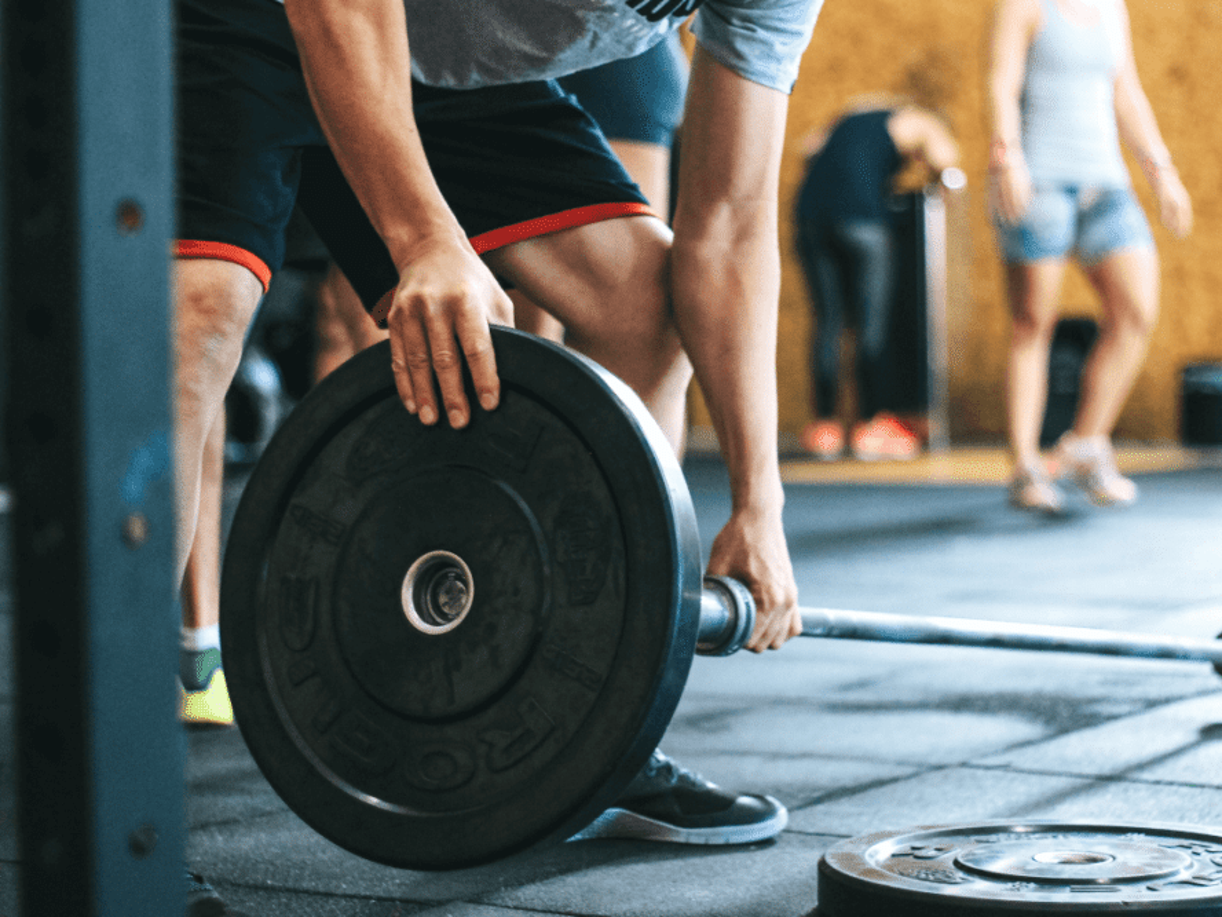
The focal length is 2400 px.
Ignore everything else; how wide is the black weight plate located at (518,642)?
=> Approx. 1.5 ft.
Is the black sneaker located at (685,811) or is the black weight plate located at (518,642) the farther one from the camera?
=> The black sneaker.
